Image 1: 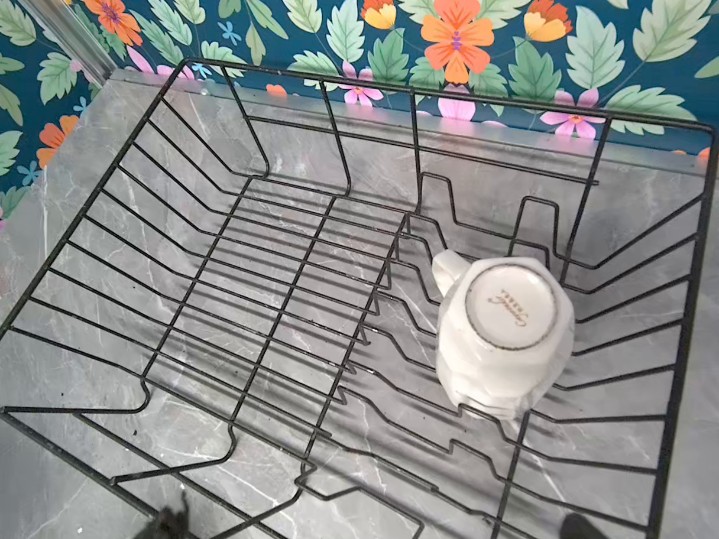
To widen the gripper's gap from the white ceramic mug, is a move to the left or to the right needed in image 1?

left

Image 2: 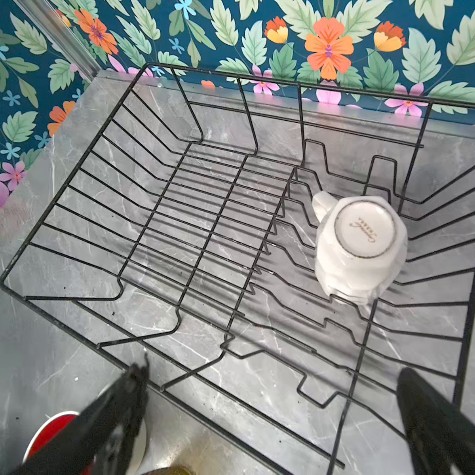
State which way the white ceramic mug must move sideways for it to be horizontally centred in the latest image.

left

